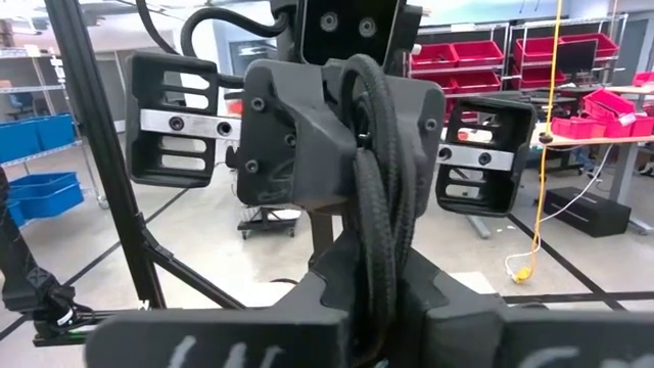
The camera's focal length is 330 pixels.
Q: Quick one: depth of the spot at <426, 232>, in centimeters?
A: 278.8 cm
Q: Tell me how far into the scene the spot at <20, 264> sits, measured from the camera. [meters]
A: 0.651 m
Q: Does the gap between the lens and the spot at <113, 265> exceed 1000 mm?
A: Yes
